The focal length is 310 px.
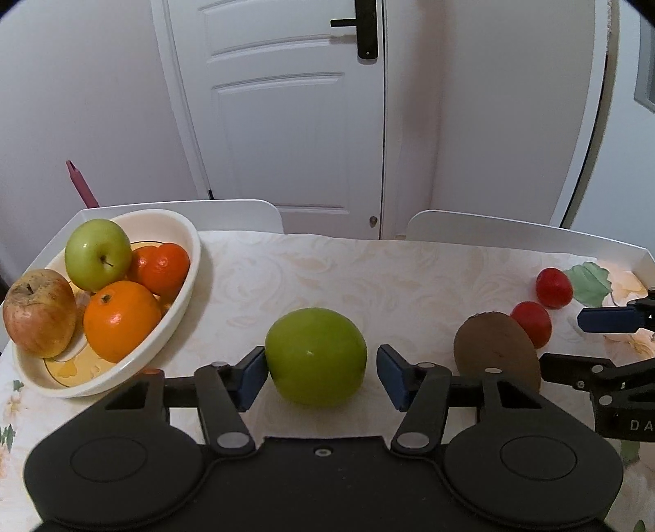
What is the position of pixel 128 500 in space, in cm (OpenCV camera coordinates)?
(-3.6, 4.0, 3.6)

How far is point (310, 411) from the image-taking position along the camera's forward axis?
159mm

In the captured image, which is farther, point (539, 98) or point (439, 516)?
point (539, 98)

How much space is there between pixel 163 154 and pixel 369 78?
821mm

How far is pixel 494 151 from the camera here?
444 mm

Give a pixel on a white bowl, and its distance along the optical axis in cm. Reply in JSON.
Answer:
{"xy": [180, 286], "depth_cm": 19.6}

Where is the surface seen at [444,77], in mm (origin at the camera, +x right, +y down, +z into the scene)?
(391, -665, 762)

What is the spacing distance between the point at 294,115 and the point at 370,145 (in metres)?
0.300

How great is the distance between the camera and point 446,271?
0.225 metres

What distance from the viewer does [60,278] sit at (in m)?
0.177

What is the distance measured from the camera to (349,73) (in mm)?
844

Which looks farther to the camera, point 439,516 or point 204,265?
point 204,265

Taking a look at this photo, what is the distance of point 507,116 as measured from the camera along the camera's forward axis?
0.365 meters

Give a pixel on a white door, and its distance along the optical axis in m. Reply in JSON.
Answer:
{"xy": [287, 102], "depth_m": 0.955}

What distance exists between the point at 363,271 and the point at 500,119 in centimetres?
41.7

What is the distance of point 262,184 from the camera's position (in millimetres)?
1237

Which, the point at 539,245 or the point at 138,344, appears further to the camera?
the point at 539,245

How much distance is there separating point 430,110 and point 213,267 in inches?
38.48

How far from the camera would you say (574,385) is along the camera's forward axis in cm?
11.4

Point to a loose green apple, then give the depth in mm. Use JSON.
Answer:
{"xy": [315, 356], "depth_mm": 126}
